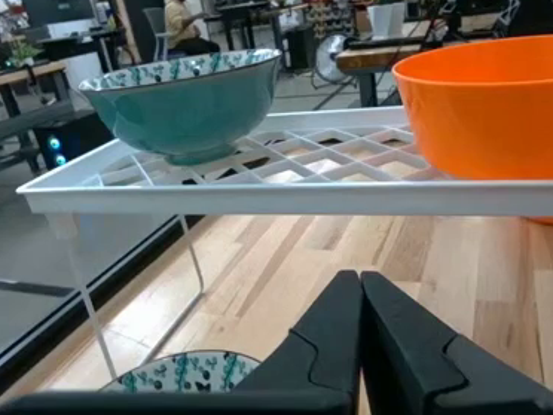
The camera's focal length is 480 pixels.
How far does the camera sit from the patterned mini bowl at x=177, y=106? Roughly is fine.
=> 26 centimetres from the camera.
distance gripper fingertips→the orange bowl at x=531, y=106? Roughly is fine.
=> Estimated at 11 centimetres.
Work out how far left or right the patterned mini bowl at x=177, y=106 is from the claw. Roughly is fine.
=> 9 centimetres to the left.
Check the wrist cam and decide if the hand goes up or down to aim at the patterned mini bowl at x=177, y=106.
=> Go up.
